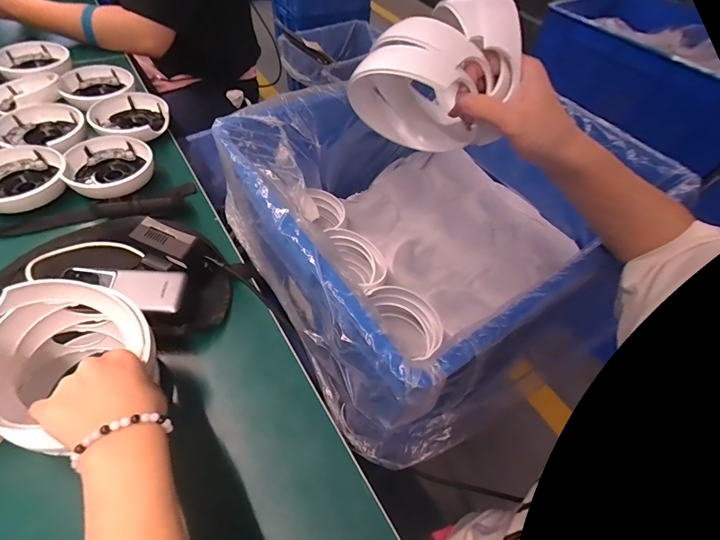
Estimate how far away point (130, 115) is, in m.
0.582
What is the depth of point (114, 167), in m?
0.514
